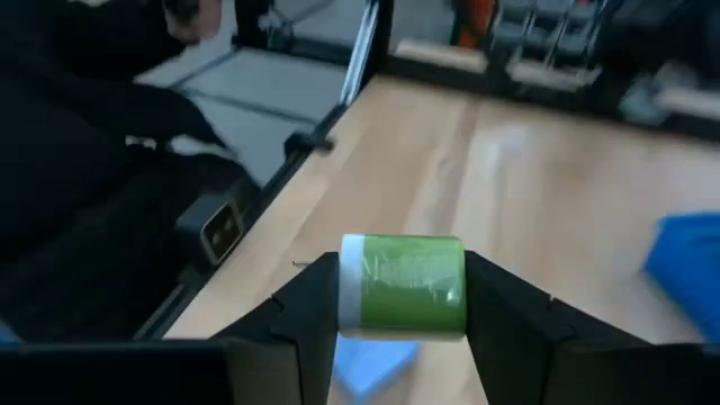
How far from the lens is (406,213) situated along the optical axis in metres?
0.38

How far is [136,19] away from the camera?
1.766ft

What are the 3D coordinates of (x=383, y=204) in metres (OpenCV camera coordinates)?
(0.023, 0.000, 0.388)

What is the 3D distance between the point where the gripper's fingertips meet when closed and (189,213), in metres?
0.23

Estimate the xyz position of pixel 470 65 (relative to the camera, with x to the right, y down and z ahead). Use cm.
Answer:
(18.8, -23.9, 62.6)

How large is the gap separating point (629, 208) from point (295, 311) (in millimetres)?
458

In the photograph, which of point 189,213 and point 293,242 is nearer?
point 189,213

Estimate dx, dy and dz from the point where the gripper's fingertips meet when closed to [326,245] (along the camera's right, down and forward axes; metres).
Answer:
(-0.043, 0.020, 0.232)

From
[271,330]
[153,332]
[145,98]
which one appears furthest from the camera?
[145,98]

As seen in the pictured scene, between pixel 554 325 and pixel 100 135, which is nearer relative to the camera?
pixel 554 325

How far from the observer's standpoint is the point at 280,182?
0.40m

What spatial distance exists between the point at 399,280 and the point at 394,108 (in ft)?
1.57

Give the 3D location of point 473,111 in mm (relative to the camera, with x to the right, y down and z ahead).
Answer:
(168, -139, 549)

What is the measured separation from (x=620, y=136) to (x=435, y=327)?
22.45 inches

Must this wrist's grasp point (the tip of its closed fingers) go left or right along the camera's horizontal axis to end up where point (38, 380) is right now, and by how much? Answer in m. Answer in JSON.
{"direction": "left", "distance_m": 0.042}

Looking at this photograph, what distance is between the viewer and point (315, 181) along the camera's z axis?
408mm

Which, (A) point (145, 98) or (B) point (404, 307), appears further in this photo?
(A) point (145, 98)

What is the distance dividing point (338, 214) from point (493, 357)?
29.9cm

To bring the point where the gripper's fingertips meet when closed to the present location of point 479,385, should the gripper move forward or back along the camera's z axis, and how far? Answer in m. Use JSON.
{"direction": "forward", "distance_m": 0.145}

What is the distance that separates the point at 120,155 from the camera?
52.8 cm

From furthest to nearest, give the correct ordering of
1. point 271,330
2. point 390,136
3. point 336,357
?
point 390,136 > point 336,357 > point 271,330

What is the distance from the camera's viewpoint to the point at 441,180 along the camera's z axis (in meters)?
0.42

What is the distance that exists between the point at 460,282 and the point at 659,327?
308 mm

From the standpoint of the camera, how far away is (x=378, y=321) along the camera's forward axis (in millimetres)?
91

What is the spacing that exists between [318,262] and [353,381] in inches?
6.29

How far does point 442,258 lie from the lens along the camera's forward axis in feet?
0.31

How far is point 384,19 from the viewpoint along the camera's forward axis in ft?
1.84
